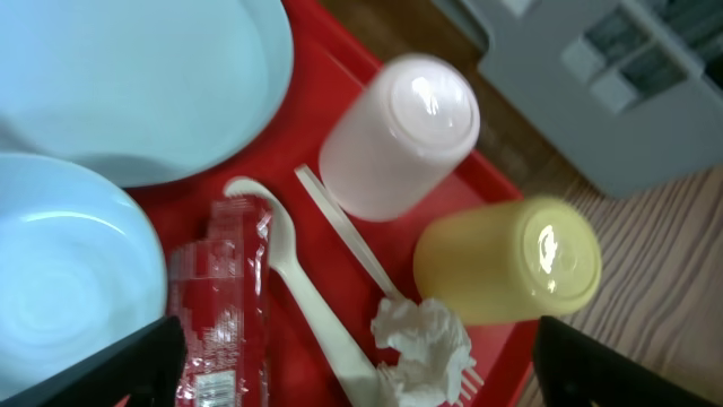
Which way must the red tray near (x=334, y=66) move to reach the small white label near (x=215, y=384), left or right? left
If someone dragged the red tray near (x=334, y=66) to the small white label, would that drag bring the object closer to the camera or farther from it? closer
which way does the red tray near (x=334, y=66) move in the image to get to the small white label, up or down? down
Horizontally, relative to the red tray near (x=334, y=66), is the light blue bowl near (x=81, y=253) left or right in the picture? left
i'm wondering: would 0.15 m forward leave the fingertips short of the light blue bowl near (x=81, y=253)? no
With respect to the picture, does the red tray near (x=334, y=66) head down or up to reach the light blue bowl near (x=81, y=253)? down
